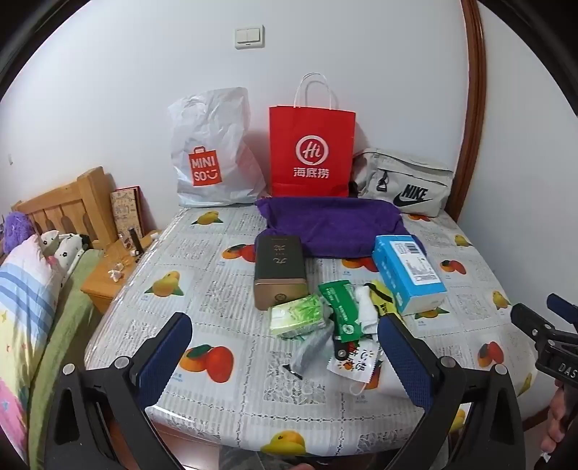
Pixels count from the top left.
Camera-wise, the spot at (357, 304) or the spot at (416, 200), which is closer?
The spot at (357, 304) is closer to the camera.
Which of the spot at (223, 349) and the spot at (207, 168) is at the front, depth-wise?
It looks like the spot at (223, 349) is nearer.
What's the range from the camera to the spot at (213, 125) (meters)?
Depth: 0.450 meters.
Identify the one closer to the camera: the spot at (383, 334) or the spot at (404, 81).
The spot at (383, 334) is closer.
